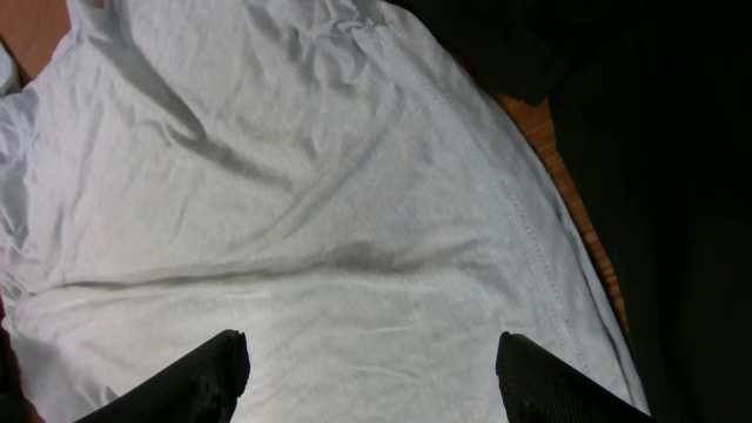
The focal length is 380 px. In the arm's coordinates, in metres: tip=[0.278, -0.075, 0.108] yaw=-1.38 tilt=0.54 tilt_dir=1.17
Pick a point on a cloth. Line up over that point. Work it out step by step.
Cloth: pixel (275, 183)
Spot straight below the gripper: (473, 249)
Offset right in the image ≈ -0.134 m
Offset up in the image ≈ 0.029 m
Image right, in the arm's axes = (cos(yaw), sin(yaw)) = (cos(-1.38), sin(-1.38)) = (0.190, -0.982)
Image up, in the arm's axes = (-sin(yaw), cos(yaw)) = (0.982, 0.190)
Move = offset right × image right + offset up × image up = -0.134 × (0.190, -0.982) + 0.029 × (0.982, 0.190) = (0.003, 0.137) m
Target = tip + move = (0.278, -0.075) + (0.003, 0.137) = (0.281, 0.062) m
Length of the move = √(0.003² + 0.137²) = 0.137 m
Lined up before the move (within 0.02 m)? 0.137 ≥ 0.02, so no
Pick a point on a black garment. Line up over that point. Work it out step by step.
Black garment: pixel (636, 65)
Spot straight below the gripper: (473, 249)
Offset right in the image ≈ 0.062 m
Offset up in the image ≈ 0.082 m
Image right, in the arm's axes = (cos(yaw), sin(yaw)) = (cos(-1.38), sin(-1.38)) = (0.190, -0.982)
Image up, in the arm's axes = (-sin(yaw), cos(yaw)) = (0.982, 0.190)
Move = offset right × image right + offset up × image up = 0.062 × (0.190, -0.982) + 0.082 × (0.982, 0.190) = (0.092, -0.045) m
Target = tip + move = (0.278, -0.075) + (0.092, -0.045) = (0.370, -0.120) m
Length of the move = √(0.092² + (-0.045)²) = 0.102 m
Lined up before the move (within 0.02 m)? 0.102 ≥ 0.02, so no
